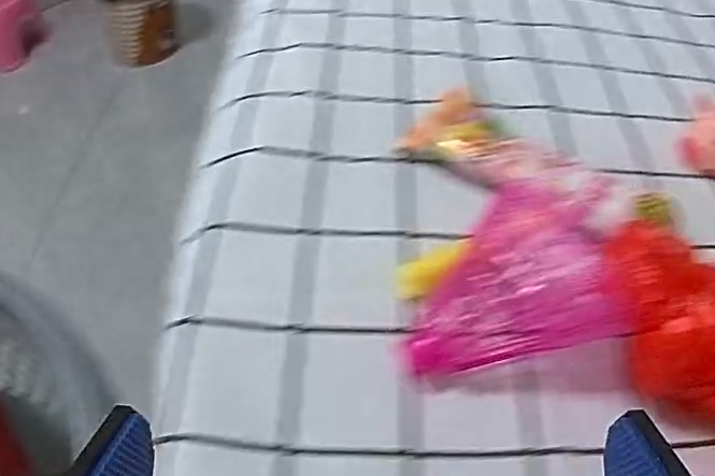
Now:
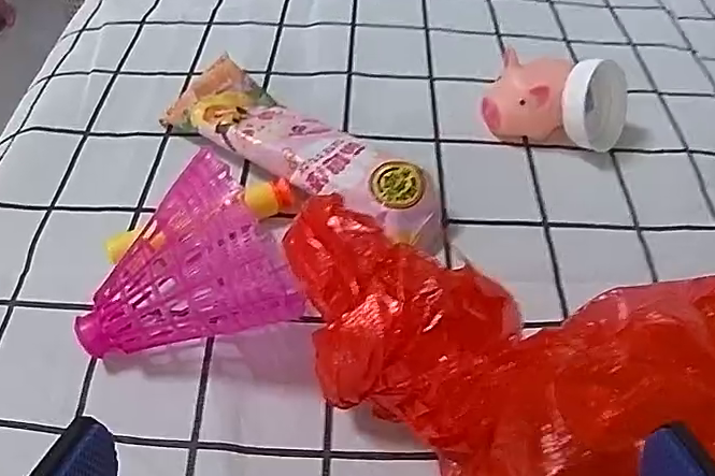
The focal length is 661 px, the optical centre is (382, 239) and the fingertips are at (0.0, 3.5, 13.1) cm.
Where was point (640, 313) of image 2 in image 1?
out of view
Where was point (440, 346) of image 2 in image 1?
out of view
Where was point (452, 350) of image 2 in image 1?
out of view
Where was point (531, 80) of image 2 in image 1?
out of view
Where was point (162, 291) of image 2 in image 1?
[493, 312]
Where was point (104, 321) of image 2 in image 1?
[440, 342]
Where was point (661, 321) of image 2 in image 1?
out of view
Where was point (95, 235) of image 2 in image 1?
[370, 260]
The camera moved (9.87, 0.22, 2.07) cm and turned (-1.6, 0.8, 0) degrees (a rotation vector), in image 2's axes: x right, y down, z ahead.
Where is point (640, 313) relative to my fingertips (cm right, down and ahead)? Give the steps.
Match in image 1: out of view, so can't triangulate
Estimated depth ≈ 14.0 cm
Right of the camera ≈ 5.8 cm
Down from the camera ≈ 1.7 cm
Offset = (right, down, depth) - fingertips = (5.8, 1.7, 14.0) - (0.0, 3.5, 13.1) = (5.8, -1.8, 0.9) cm
If I closed now, would that point be between the fingertips? no
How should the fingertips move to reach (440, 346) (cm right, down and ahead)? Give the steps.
Match in image 1: out of view, so can't triangulate
Estimated depth ≈ 15.6 cm
Right of the camera = (x - centre x) * depth / focal length = (440 - 382) * 15.6 / 661 = 1.4 cm
Down from the camera = (y - centre y) * depth / focal length = (346 - 239) * 15.6 / 661 = 2.5 cm
Offset = (right, down, depth) - fingertips = (1.4, 2.5, 15.6) - (0.0, 3.5, 13.1) = (1.4, -1.0, 2.5) cm
If I closed now, would that point be between the fingertips? no
